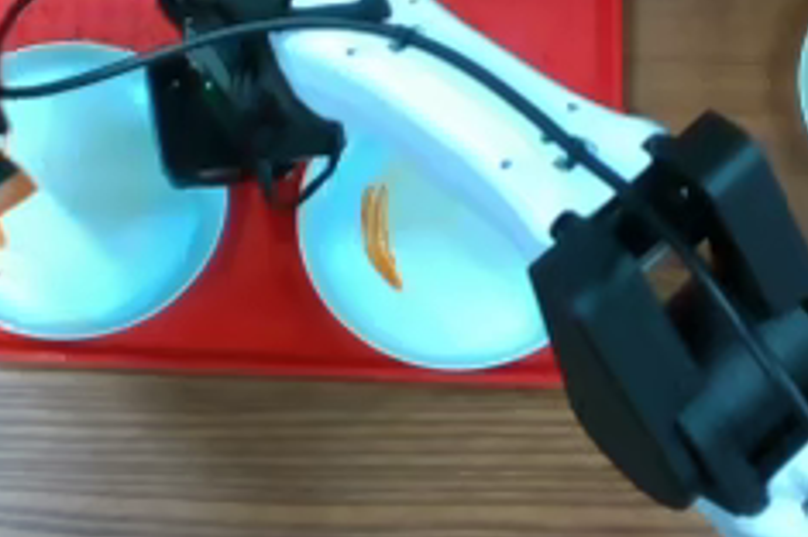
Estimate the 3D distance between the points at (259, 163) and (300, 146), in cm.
2.5
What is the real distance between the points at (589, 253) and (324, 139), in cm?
33.8
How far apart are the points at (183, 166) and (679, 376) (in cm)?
35.4
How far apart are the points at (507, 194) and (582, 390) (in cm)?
7.9
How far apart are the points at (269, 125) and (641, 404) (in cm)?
31.1
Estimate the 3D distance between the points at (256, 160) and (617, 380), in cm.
34.1
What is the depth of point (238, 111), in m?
0.787
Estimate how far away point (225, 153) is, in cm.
83.3
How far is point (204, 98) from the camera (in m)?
0.817
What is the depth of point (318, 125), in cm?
85.0
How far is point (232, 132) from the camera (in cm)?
81.2
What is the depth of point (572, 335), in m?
0.545
